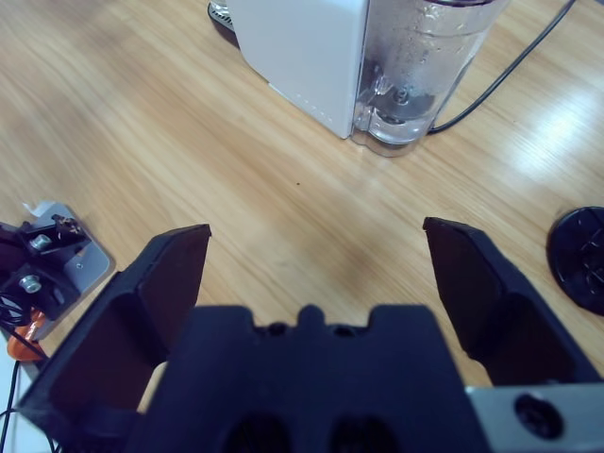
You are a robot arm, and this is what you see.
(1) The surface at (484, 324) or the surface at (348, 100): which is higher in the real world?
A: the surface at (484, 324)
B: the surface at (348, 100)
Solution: A: the surface at (484, 324)
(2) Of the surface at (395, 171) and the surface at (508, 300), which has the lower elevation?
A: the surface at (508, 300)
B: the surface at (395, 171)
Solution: B: the surface at (395, 171)
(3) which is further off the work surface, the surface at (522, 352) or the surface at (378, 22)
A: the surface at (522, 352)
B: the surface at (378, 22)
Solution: A: the surface at (522, 352)
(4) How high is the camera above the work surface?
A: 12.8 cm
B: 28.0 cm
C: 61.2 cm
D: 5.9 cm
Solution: B: 28.0 cm
